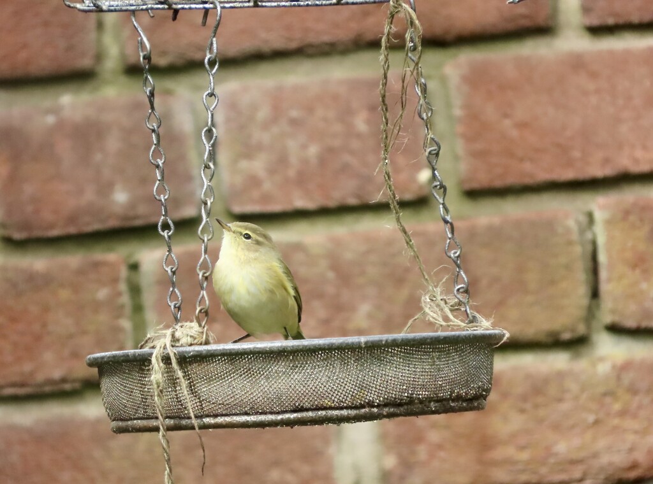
Pick the nearer of the red brick seen at x=392, y=287 and the metal mesh feeder tray seen at x=301, y=382. Use a full sentence. Of the red brick seen at x=392, y=287 and the metal mesh feeder tray seen at x=301, y=382, the shallower in depth is the metal mesh feeder tray.
Where along the depth axis is the point at x=557, y=196, counting from the camera? Use a full sentence. The camera sees the point at x=557, y=196 at a depth of 26.2 inches.
Tell me the distance from the camera to the point at x=578, y=402. Use a full sentence. The camera's distance to the point at x=578, y=402 comes out to 26.4 inches.
Camera distance of the point at x=513, y=78? Use a full sentence. Relative to the camera, the point at x=513, y=78 sits at a depth of 26.6 inches.
How far does the point at x=400, y=156 lie from the point of view of this shot? Use a full sentence. The distance from the camera to the point at x=400, y=156 is 26.4 inches.
The red brick seen at x=392, y=287 and the metal mesh feeder tray seen at x=301, y=382: distance? Use a full sentence. The Euclidean distance from the red brick seen at x=392, y=287 to the metal mesh feeder tray seen at x=301, y=382 measures 7.6 inches.
